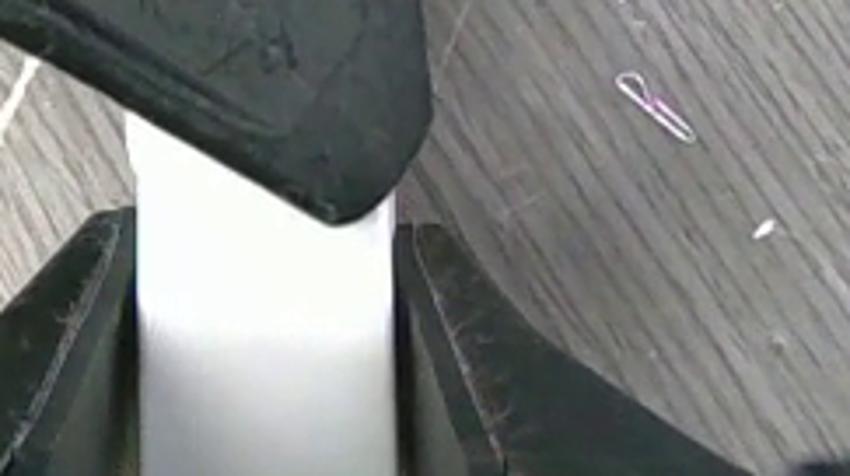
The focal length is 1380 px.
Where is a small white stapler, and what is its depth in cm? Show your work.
Location: (264, 439)
Opposite edges: (141, 370), (393, 366)
Span in pixels = √((393 − 141)² + (370 − 366)²) = 252 px
True span ≈ 2.1 cm
Depth = focal length × true span ÷ span in pixels = 1380 × 2.1 ÷ 252 = 11.5 cm
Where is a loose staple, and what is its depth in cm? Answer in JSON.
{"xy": [659, 110], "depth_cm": 17.6}
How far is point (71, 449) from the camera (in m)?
0.09
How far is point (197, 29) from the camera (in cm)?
10.2
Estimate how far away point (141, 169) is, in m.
0.12
